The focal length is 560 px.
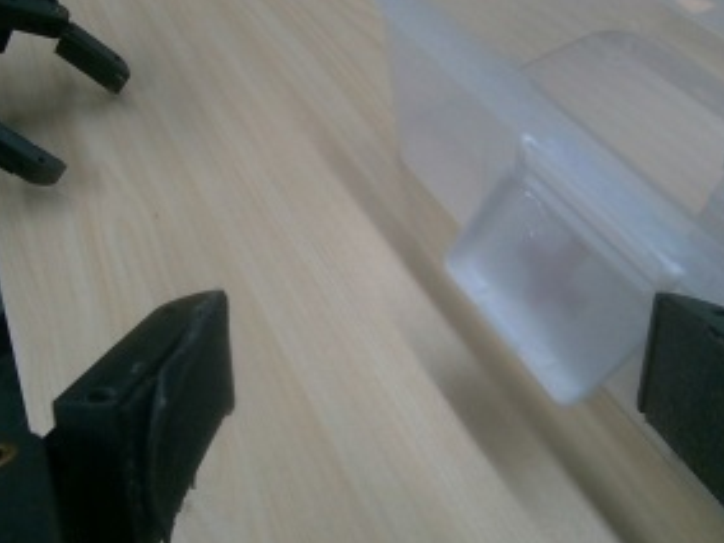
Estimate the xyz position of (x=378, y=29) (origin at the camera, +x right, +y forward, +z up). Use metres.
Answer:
(0.011, 0.367, 0.160)

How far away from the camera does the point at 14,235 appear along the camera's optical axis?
1.005ft

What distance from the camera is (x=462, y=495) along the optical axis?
206 mm

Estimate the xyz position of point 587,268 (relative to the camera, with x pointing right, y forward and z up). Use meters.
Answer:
(0.067, 0.161, 0.001)

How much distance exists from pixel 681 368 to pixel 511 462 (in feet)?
0.453

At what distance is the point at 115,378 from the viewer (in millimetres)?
70

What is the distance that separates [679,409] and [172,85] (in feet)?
1.165

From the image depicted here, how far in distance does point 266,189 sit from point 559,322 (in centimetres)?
18.4

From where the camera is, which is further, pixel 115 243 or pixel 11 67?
pixel 11 67

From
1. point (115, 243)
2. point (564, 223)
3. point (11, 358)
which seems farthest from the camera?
point (11, 358)

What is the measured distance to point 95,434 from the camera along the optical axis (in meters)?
0.065

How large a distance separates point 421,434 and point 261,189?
0.518 feet

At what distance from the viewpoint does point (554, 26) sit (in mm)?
347

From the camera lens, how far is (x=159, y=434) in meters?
0.070

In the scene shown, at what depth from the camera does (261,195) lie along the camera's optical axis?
0.301 m

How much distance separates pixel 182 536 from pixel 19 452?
0.169 m

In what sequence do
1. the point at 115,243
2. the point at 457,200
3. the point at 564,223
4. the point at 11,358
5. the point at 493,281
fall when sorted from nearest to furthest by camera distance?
the point at 564,223
the point at 493,281
the point at 457,200
the point at 115,243
the point at 11,358

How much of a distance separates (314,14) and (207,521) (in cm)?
32.3

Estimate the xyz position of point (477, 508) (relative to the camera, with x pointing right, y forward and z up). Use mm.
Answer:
(43, 203, -89)

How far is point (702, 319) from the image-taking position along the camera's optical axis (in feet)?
0.266

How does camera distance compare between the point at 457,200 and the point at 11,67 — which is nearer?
the point at 457,200

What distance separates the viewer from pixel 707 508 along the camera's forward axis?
0.193 meters

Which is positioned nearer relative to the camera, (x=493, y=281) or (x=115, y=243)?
(x=493, y=281)
